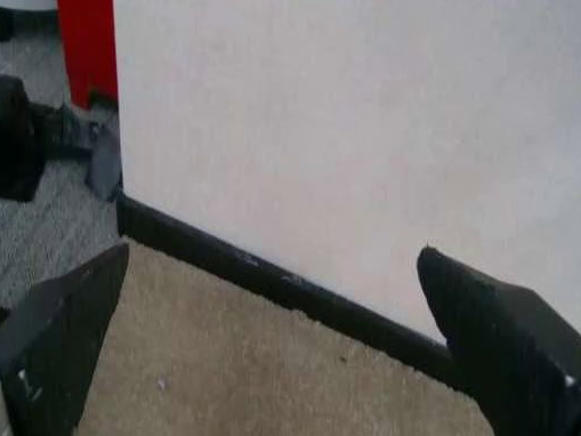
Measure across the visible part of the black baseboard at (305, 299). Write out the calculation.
Actual span ~ 47.4 cm
Edge pixels: (117, 213), (452, 366)
Span in the image = sqrt((452 - 117)**2 + (366 - 213)**2) = 368 px
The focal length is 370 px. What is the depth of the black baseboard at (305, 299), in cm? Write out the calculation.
Depth = focal length * actual span / span in the image = 370 * 47.4 / 368 = 47.7 cm
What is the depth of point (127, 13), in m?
0.339
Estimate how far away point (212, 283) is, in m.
0.506
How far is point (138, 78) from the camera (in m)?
0.374
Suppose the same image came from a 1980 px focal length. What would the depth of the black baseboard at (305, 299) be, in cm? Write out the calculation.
Depth = focal length * actual span / span in the image = 1980 * 47.4 / 368 = 255.0 cm
